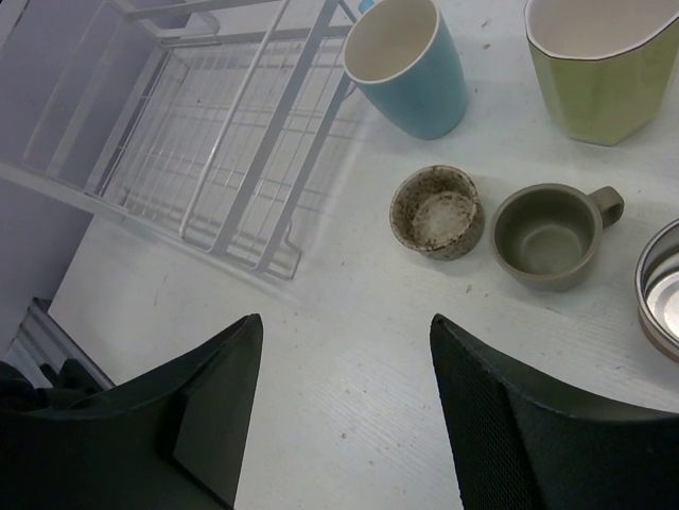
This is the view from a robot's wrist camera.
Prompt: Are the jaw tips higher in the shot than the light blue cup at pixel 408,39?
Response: no

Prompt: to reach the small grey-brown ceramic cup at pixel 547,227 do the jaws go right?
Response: yes

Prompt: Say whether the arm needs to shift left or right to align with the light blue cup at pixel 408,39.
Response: right

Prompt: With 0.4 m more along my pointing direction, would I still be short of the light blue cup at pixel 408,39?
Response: no

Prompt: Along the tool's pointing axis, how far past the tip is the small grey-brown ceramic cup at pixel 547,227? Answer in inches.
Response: 5.2

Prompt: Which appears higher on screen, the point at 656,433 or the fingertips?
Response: the fingertips

